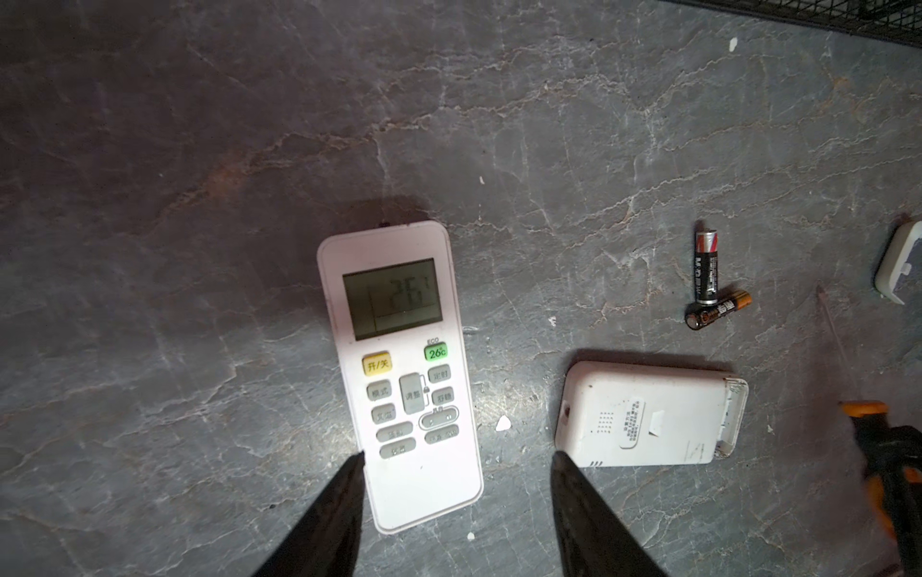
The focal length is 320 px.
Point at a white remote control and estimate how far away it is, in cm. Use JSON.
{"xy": [385, 269], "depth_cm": 13.5}
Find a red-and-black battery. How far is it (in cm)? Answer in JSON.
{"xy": [706, 237], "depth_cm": 19.1}
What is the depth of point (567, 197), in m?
0.171
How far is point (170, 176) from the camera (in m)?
0.125
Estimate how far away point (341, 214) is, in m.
0.143
